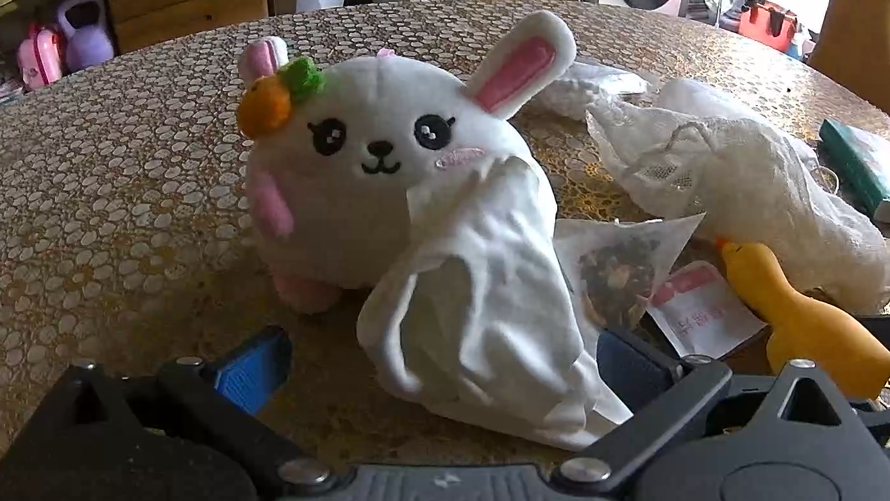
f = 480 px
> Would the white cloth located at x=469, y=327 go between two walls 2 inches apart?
no
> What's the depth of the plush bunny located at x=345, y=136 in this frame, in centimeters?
14.4 centimeters
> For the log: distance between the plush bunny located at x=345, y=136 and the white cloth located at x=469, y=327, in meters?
0.068 meters
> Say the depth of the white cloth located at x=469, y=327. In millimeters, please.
130 millimeters
